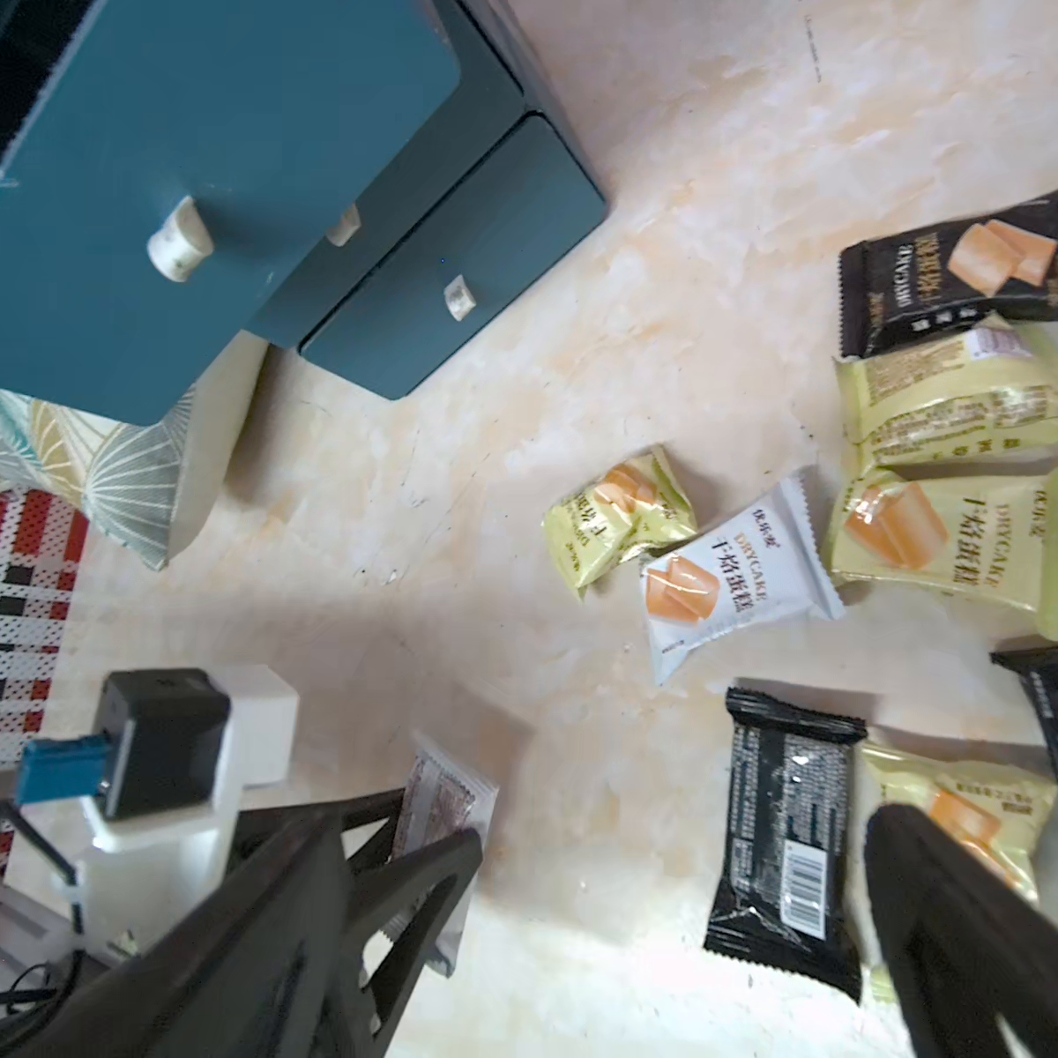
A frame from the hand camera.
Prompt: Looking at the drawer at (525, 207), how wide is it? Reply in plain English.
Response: Around 2.6 inches across.

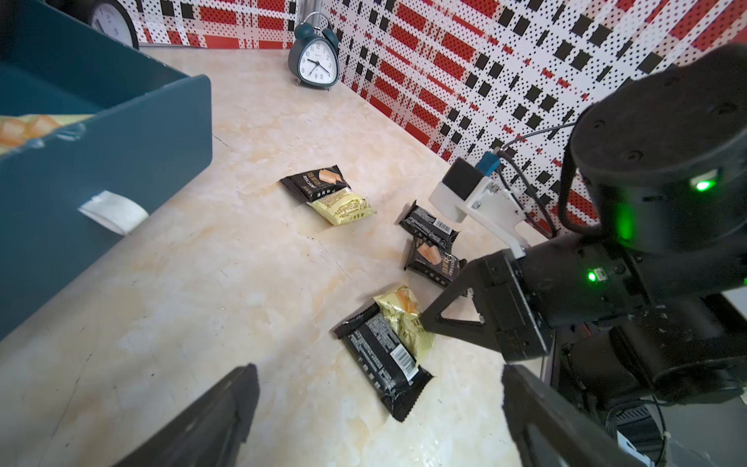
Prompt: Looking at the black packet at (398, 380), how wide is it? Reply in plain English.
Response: Around 1.6 inches across.

